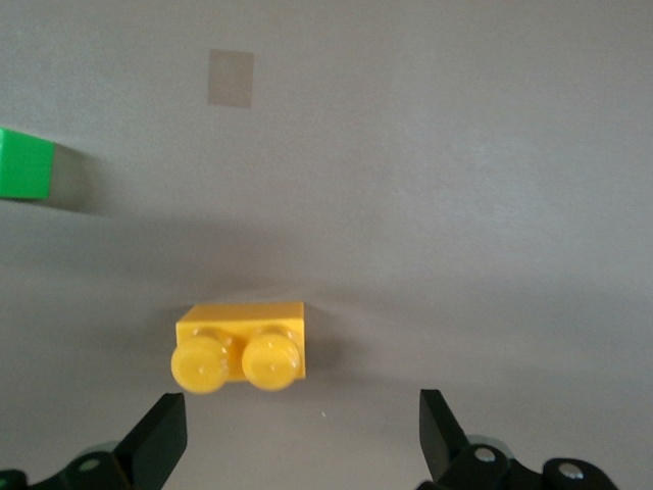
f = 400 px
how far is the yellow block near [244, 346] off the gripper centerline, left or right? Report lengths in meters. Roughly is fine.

Left: 0.03 meters.

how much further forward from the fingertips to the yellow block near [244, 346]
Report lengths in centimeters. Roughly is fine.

3 centimeters.

